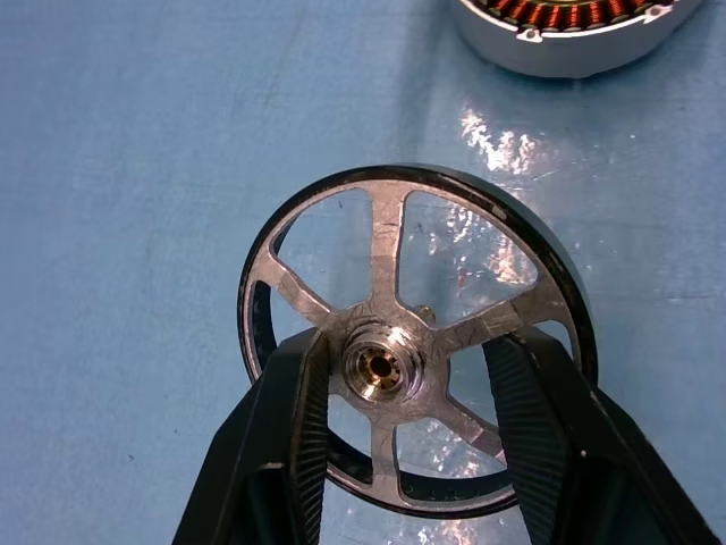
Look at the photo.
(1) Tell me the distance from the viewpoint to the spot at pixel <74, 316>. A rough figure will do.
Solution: 22 cm
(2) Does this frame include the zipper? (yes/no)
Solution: No
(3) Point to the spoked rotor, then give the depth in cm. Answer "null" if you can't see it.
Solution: <414, 342>, 10 cm
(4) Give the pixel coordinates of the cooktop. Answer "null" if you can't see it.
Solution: null
